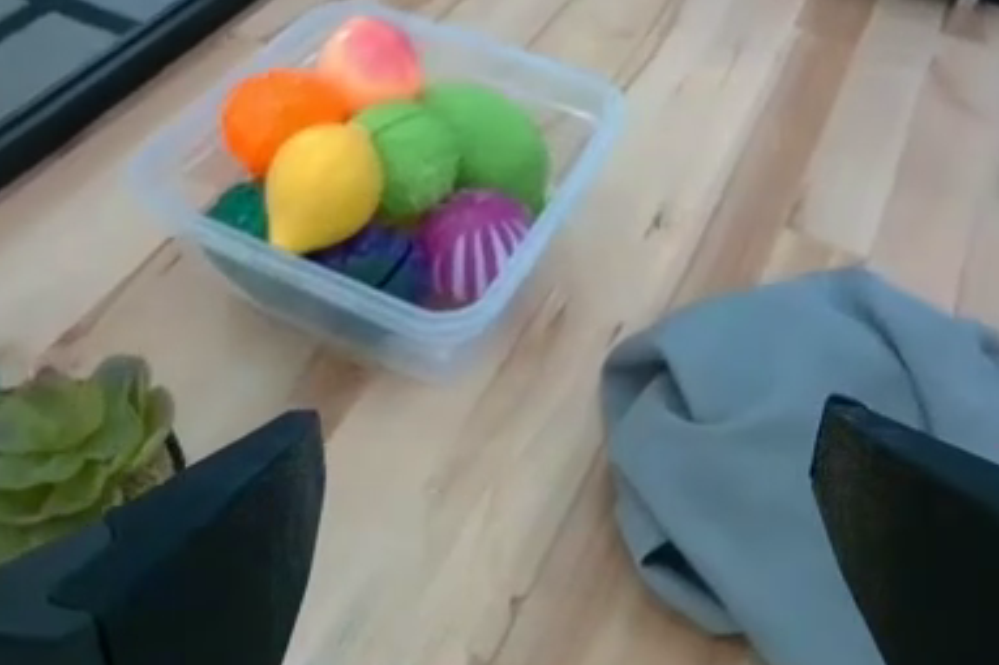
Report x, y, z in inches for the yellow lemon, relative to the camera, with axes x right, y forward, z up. [-2.4, 12.6, 1.6]
